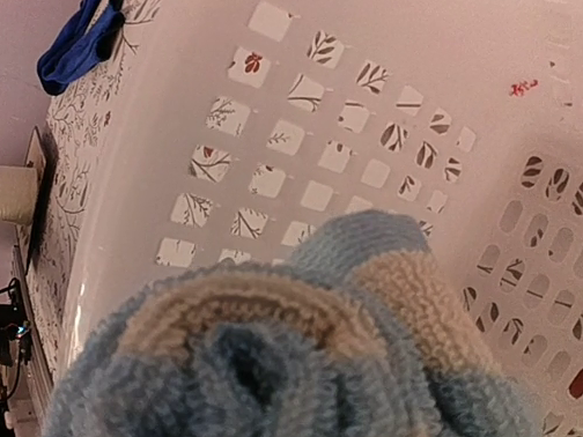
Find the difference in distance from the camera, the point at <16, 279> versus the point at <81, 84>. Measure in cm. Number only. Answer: 20.2
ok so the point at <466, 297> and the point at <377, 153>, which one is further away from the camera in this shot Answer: point at <466, 297>
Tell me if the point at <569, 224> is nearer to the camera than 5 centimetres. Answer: No
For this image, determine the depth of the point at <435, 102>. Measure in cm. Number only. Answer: 9.7
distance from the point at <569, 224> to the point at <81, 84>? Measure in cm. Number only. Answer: 57.5
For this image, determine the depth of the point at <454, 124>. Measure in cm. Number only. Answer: 10.4
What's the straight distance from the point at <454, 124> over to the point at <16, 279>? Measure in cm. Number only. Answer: 86.8
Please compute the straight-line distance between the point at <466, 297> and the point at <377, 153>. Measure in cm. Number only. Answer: 6.5
